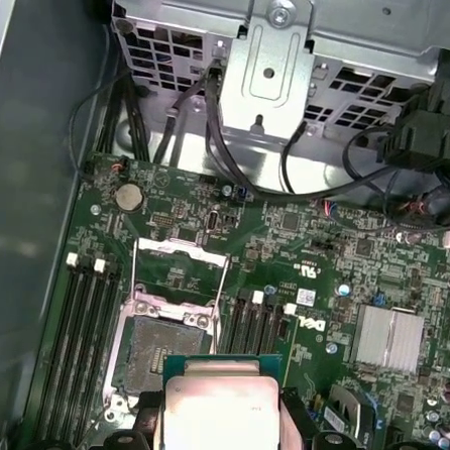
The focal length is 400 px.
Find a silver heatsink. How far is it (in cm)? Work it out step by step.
Pixel: (388, 335)
Edge pixels: (356, 333), (419, 345)
Apparent size = sqrt((419 - 356)**2 + (345 - 333)**2) = 64 px
Actual size ~ 4.7 cm
Depth = focal length * actual size / apparent size = 400 * 4.7 / 64 = 29.4 cm
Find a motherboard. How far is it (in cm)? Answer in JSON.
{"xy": [181, 264], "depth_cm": 30.1}
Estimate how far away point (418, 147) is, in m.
0.23
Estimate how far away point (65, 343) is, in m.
0.30
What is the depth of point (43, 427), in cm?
29.1
